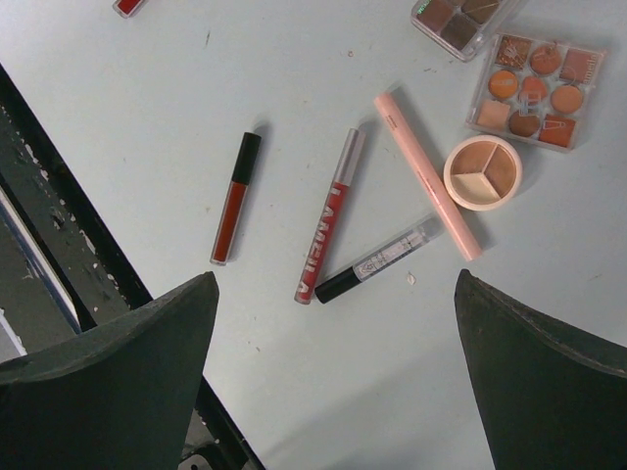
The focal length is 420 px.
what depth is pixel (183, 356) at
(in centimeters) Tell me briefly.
11.8 cm from the camera.

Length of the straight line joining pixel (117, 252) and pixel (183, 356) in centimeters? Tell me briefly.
Best guess: 29.3 cm.

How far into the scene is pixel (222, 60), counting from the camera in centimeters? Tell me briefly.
Estimated at 33.2 cm.

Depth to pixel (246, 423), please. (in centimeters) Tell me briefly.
Approximately 34.9 cm.

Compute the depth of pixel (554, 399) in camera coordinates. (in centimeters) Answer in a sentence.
It's 7.8 cm away.

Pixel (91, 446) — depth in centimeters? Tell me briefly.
Approximately 7.6 cm.

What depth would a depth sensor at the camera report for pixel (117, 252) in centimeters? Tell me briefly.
37.7 cm or so.

